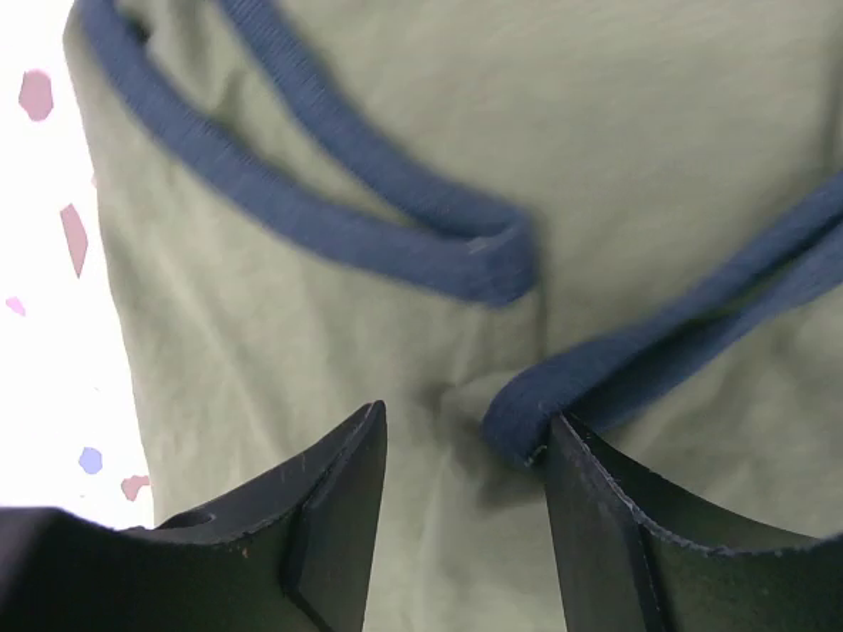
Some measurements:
Prompt: Relative to my fingertips, how far to the side is the cloth located at (652,128)?
Response: 1.7 inches right

Prompt: In the direction the gripper is pointing, how far off is the cloth located at (652,128)?
Response: 1.5 inches

